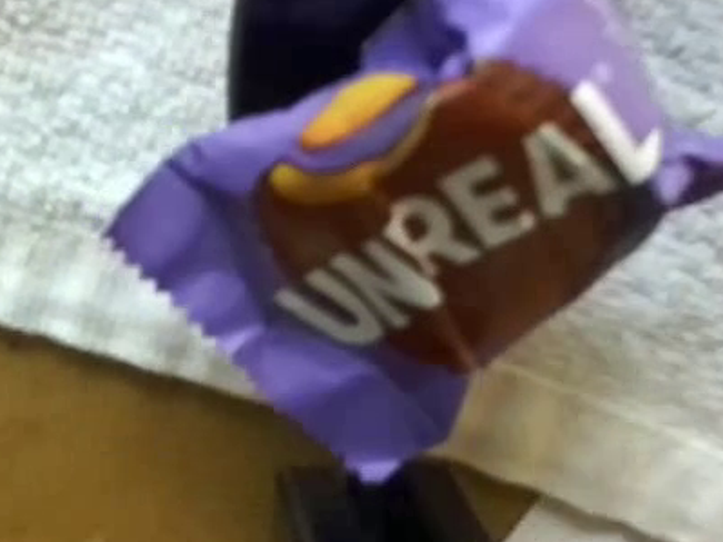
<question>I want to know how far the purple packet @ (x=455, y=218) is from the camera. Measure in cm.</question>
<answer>around 13.7cm</answer>
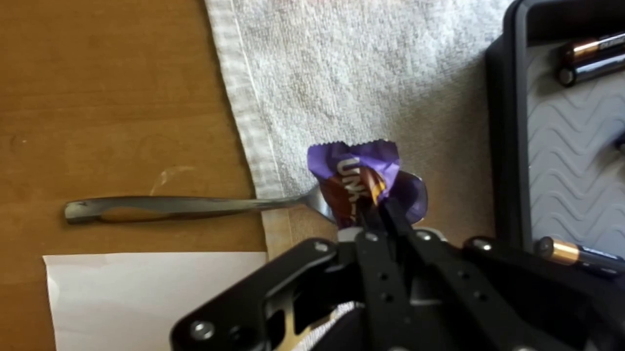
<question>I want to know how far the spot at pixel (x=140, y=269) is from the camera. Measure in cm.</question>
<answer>around 22.1cm</answer>
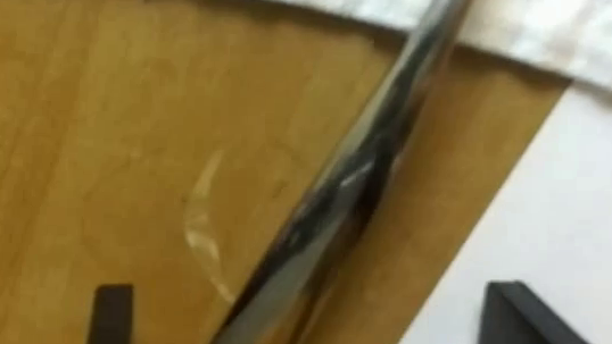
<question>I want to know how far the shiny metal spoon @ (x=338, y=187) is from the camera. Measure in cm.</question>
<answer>around 16.2cm</answer>
